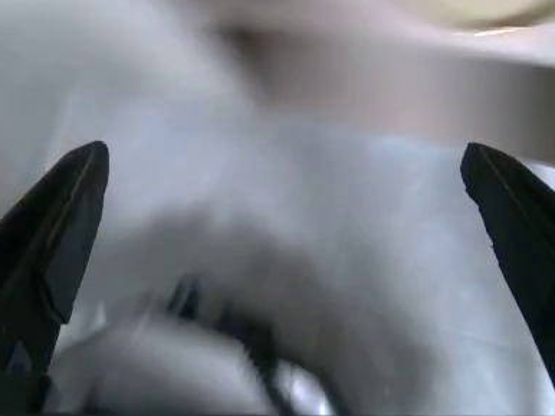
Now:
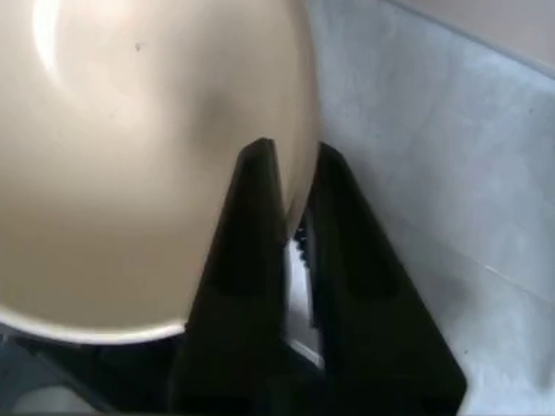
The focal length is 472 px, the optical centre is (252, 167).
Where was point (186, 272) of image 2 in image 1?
out of view
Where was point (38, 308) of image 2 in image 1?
out of view
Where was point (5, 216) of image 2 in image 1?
out of view
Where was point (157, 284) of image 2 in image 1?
out of view
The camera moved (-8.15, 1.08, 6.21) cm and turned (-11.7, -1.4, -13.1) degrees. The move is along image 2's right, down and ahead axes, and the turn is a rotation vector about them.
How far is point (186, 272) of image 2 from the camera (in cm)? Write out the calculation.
Same point in image 1: out of view, so can't triangulate
Depth ≈ 15.6 cm
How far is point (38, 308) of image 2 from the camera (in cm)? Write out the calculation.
Same point in image 1: out of view, so can't triangulate
Depth ≈ 15.2 cm
